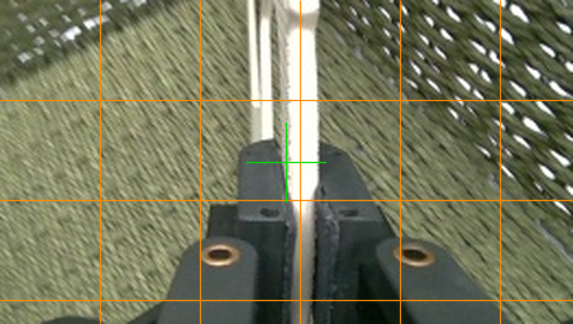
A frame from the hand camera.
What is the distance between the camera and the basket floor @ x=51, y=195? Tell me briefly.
Approximately 9.1 inches.
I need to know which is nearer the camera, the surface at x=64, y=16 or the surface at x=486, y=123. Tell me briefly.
It looks like the surface at x=486, y=123 is nearer.
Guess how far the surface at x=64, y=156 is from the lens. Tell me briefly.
Roughly 9.5 inches from the viewpoint.
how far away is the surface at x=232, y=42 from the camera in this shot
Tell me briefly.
About 10.9 inches.
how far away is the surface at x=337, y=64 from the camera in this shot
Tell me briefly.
Around 10.5 inches.
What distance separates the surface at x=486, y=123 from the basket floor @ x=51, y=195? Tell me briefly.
Just about 8.2 inches.
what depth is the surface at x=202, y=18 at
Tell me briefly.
It's about 11.4 inches away.
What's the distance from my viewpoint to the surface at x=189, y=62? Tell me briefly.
10.7 inches from the camera.
